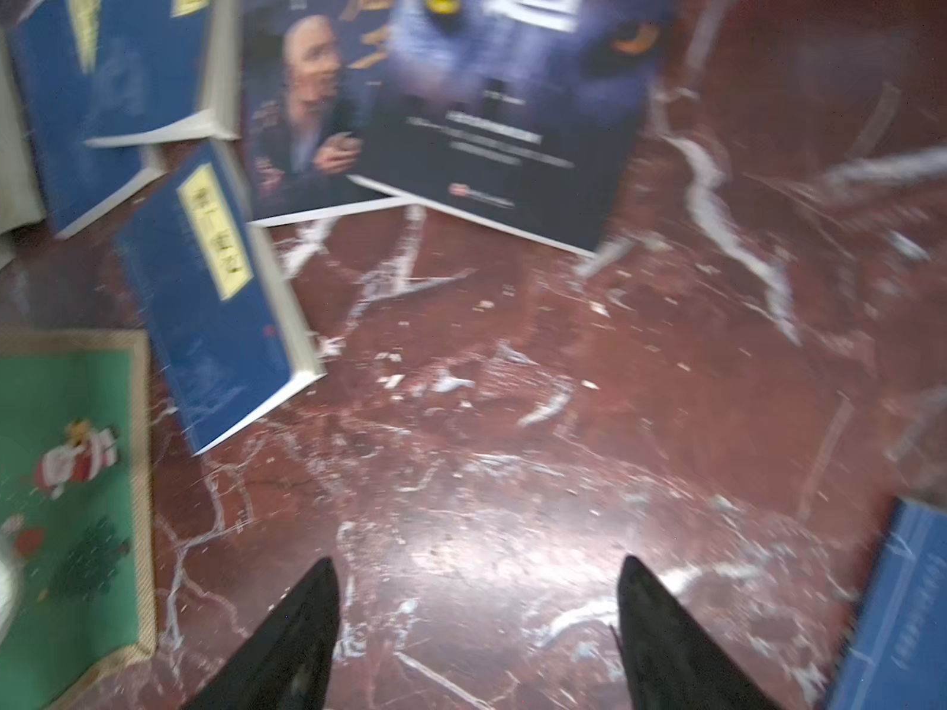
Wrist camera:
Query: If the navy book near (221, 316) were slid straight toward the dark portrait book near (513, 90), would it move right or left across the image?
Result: right
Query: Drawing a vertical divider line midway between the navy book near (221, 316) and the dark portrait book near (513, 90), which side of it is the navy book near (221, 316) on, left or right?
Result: left
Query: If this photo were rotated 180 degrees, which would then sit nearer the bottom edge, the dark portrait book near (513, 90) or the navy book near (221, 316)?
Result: the dark portrait book
